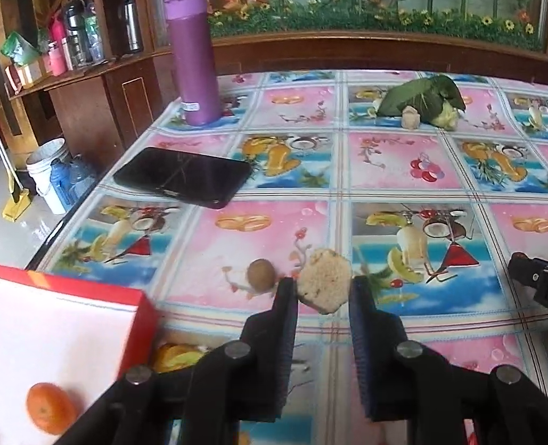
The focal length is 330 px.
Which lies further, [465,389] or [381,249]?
[381,249]

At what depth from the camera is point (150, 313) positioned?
20.8 cm

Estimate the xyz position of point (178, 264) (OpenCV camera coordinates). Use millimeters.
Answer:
(-85, 37, 278)

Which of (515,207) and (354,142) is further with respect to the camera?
(354,142)

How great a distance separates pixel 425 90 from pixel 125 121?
1.36 metres

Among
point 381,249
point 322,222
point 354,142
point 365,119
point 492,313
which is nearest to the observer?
point 492,313

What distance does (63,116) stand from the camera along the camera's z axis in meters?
1.37

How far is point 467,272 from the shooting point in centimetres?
22.8

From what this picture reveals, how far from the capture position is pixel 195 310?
241 mm

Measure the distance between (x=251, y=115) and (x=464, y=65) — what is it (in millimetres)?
1021

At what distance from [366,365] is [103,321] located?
21.5 centimetres

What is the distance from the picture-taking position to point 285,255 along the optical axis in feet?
0.89

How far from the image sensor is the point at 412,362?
0.07 m

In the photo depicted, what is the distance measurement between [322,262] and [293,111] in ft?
1.37

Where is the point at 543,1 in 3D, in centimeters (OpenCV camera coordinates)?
(110.3, -93.6, 78.1)

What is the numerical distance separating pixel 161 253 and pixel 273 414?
245 mm

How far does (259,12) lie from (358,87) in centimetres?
90.9

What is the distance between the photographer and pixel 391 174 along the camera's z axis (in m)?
0.34

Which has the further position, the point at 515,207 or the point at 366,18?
the point at 366,18

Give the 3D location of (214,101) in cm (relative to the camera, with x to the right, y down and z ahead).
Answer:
(-9.6, -18.4, 48.0)

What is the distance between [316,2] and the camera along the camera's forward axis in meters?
1.09

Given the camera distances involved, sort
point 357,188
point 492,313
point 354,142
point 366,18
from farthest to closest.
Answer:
point 366,18, point 354,142, point 357,188, point 492,313

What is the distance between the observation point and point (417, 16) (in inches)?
39.86
